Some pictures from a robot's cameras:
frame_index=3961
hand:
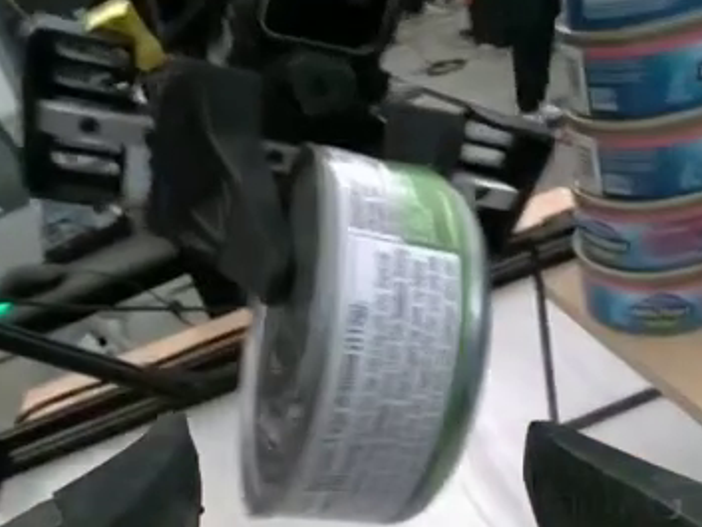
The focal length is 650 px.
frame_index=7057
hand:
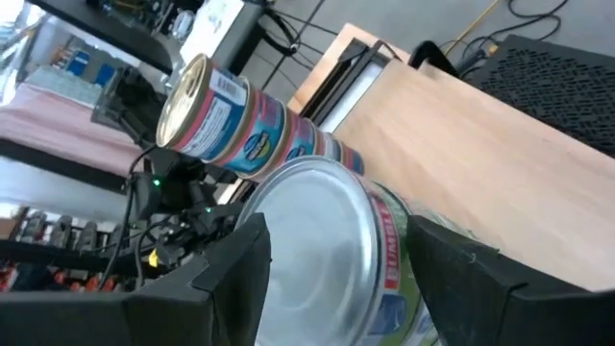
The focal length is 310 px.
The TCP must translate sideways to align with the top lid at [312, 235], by 1.0 cm to the left.
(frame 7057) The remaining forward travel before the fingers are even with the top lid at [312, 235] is 1.0 cm.
